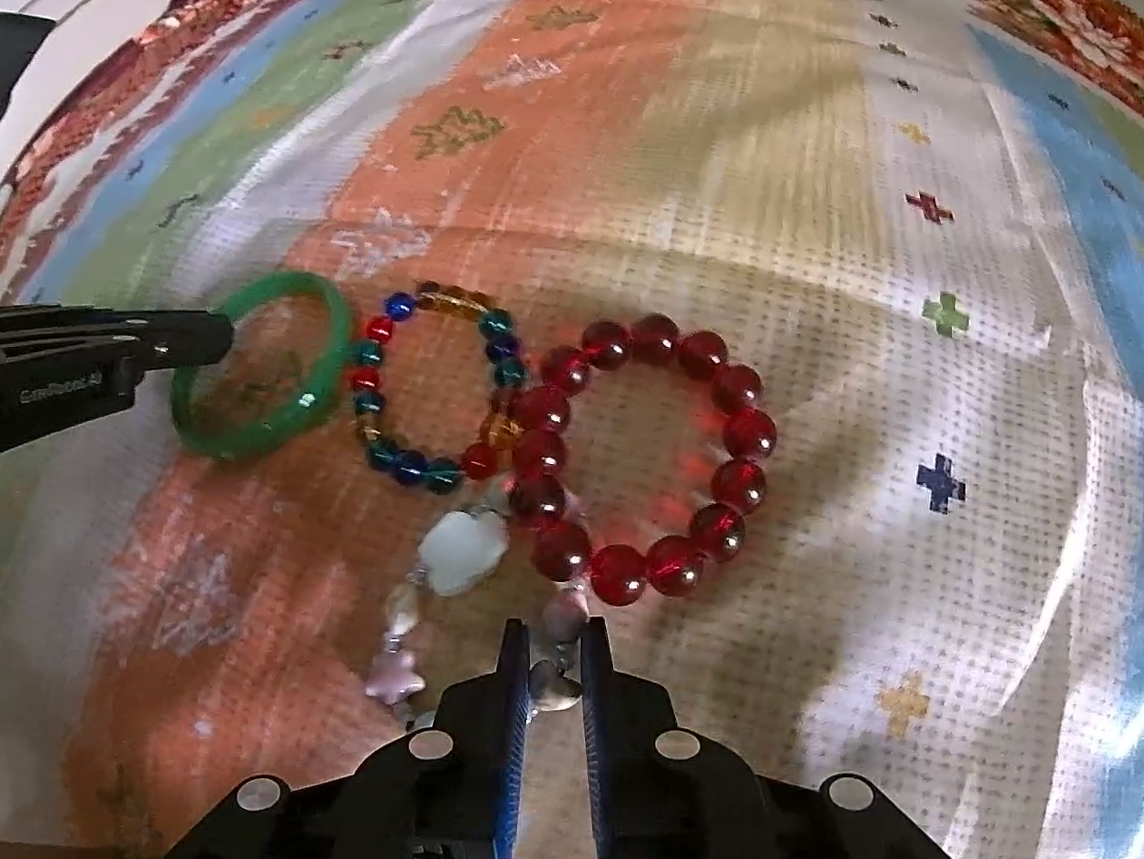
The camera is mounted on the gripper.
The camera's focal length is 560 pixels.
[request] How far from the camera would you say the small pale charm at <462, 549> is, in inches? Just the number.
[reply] 5.1
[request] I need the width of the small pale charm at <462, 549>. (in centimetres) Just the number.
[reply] 2.0
